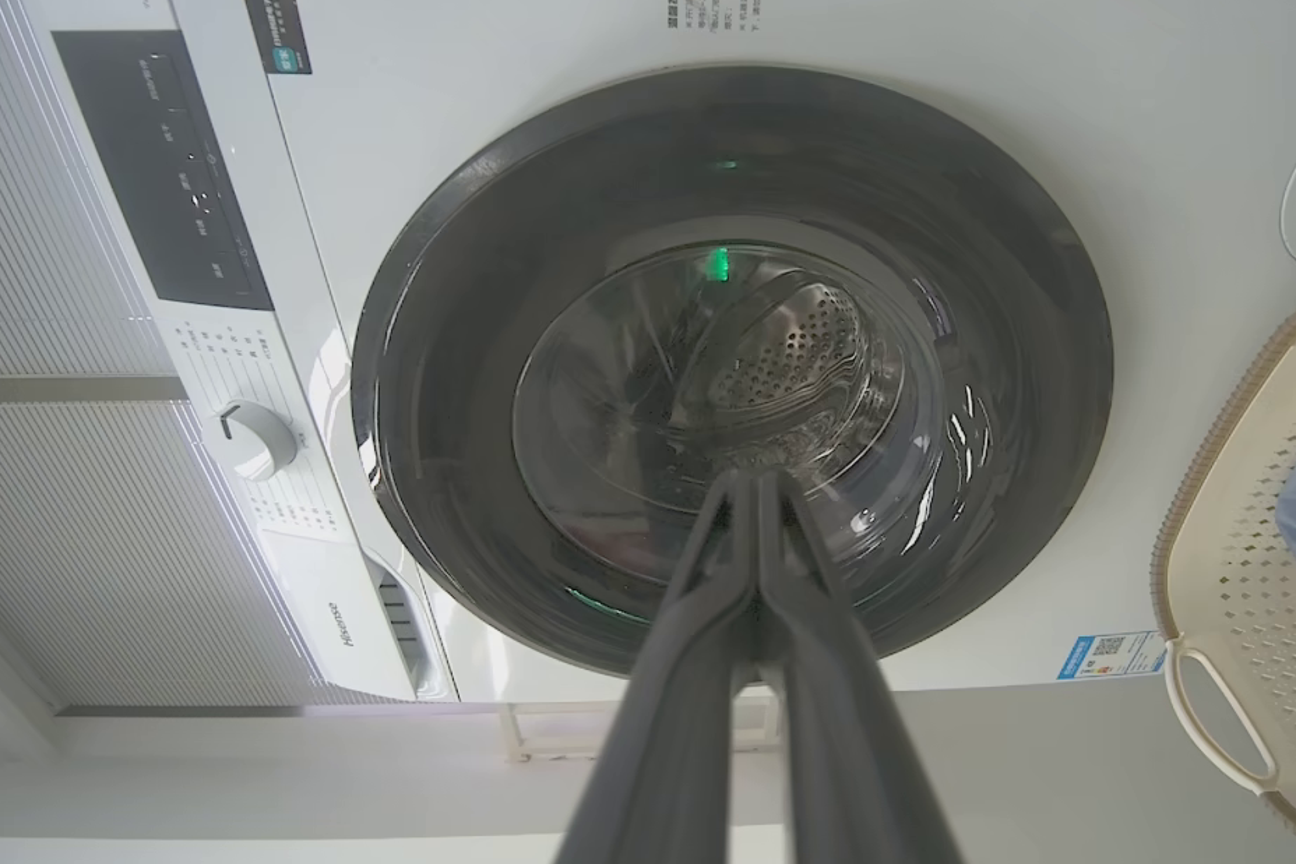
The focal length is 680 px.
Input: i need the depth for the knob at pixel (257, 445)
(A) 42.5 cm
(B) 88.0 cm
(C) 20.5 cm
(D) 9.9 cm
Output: A
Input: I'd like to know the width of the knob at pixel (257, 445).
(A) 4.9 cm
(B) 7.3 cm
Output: A
